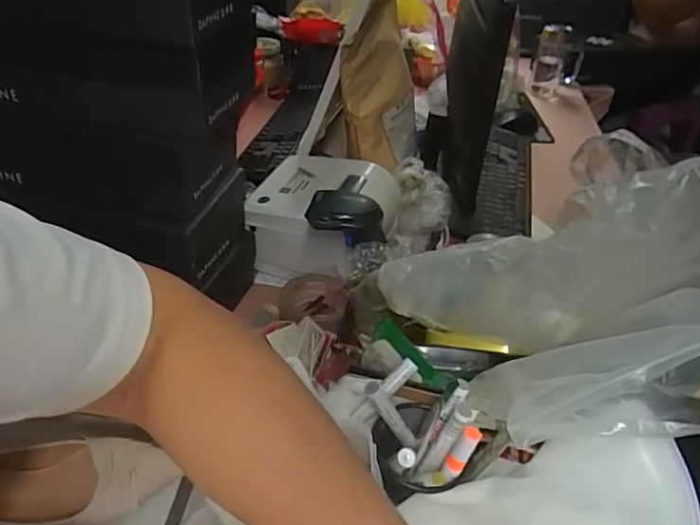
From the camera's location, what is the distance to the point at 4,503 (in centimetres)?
45.9

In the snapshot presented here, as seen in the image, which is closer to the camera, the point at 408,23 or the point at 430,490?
the point at 430,490

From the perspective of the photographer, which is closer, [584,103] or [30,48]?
[30,48]

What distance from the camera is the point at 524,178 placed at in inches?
42.45

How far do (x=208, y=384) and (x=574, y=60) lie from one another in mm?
1495

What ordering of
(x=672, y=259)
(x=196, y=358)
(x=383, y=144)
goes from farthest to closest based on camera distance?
1. (x=383, y=144)
2. (x=672, y=259)
3. (x=196, y=358)

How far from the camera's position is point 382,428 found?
0.497m

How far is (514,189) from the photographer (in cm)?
102.9

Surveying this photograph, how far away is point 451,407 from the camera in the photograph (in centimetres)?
46.0

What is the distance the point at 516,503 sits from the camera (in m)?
0.439

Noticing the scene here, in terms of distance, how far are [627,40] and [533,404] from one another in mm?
1607

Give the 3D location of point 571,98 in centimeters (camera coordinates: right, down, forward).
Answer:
(57.7, -43.0, 144.8)

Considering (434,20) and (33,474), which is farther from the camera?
(434,20)

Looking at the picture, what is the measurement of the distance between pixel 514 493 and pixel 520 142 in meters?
0.852

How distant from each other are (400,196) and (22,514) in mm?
634

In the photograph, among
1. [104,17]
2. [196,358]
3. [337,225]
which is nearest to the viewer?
[196,358]

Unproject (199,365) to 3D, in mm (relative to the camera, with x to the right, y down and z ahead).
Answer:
(-76, 52, 266)

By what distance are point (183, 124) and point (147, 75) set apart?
64 mm

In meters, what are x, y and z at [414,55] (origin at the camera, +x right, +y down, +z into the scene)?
(0.167, -0.544, 1.435)

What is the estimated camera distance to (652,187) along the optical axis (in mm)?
395

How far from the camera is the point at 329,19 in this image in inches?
50.95

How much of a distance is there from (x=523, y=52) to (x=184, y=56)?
4.688 feet

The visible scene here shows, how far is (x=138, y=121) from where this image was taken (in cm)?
56.0
